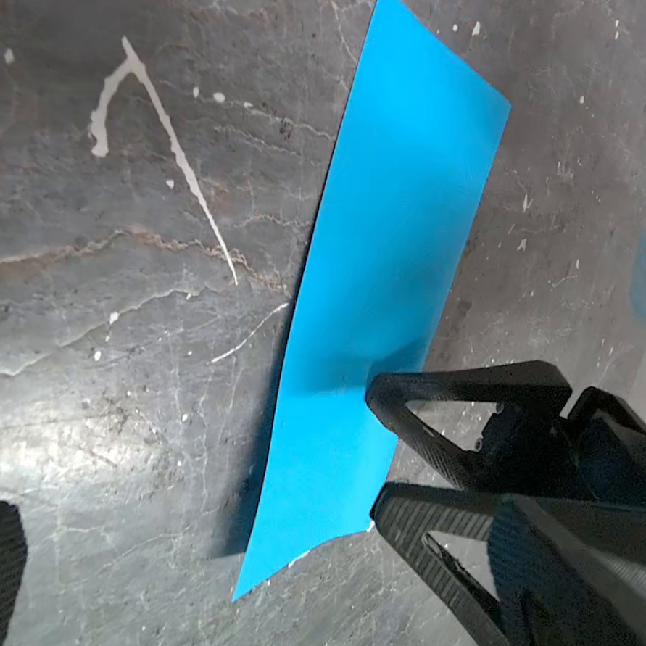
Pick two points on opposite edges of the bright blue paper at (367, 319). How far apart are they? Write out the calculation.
Real span ≈ 20.2 cm
Opposite edges: (301, 555), (445, 47)
Apparent span = √((445 − 301)² + (555 − 47)²) = 528 px
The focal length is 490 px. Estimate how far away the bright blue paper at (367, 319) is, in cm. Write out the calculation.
Distance from the camera = focal length × real span / apparent span = 490 × 20.2 / 528 = 18.7 cm
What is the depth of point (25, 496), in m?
0.120
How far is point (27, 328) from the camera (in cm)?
11.1
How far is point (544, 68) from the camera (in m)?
0.247
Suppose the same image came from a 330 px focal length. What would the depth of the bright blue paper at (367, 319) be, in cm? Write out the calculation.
Distance from the camera = focal length × real span / apparent span = 330 × 20.2 / 528 = 12.6 cm
